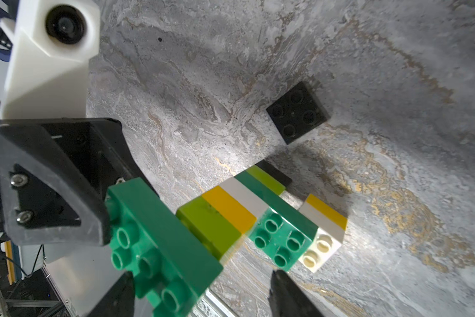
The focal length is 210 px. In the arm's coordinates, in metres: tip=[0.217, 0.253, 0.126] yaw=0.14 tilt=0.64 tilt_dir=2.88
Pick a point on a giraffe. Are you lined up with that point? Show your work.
Giraffe: at (228, 207)
Going straight down, the gripper lands at: (207, 283)
Error right in the image ≈ -0.009 m, after correcting for the viewing angle (in raw pixels, the point is right of the landing spot)
Error up in the image ≈ 0.019 m
Image right, in the arm's axes = (cos(yaw), sin(yaw)) = (cos(0.14), sin(0.14)) = (0.990, 0.140)
Image up, in the arm's axes = (-sin(yaw), cos(yaw)) = (-0.140, 0.990)
Move = error right × image right + error up × image up = -0.009 × (0.990, 0.140) + 0.019 × (-0.140, 0.990) = (-0.012, 0.018) m
New position = tip + move = (0.217, 0.253) + (-0.012, 0.018) = (0.205, 0.271) m
Length of the move = √((-0.012)² + 0.018²) = 0.022 m
Lined up (within 0.02 m)? 0.022 ≥ 0.02, so no
